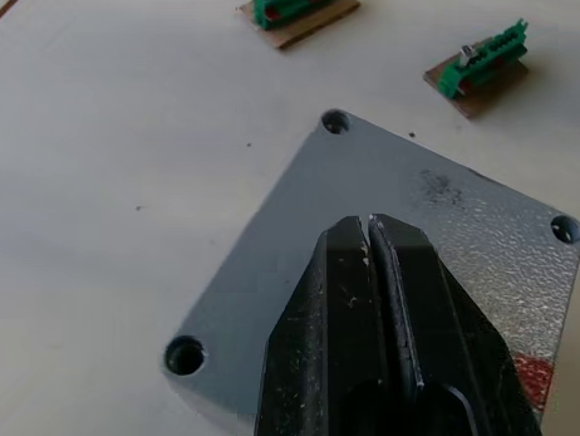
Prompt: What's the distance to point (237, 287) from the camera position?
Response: 107 millimetres

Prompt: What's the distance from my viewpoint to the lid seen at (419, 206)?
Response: 117 millimetres

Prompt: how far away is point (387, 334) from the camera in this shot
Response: 69 millimetres

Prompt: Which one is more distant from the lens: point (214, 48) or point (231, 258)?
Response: point (214, 48)

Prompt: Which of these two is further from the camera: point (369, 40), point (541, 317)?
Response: point (369, 40)

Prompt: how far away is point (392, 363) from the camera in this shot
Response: 65 millimetres

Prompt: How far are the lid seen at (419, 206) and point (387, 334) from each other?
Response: 55 millimetres

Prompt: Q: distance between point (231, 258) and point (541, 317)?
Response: 68 millimetres

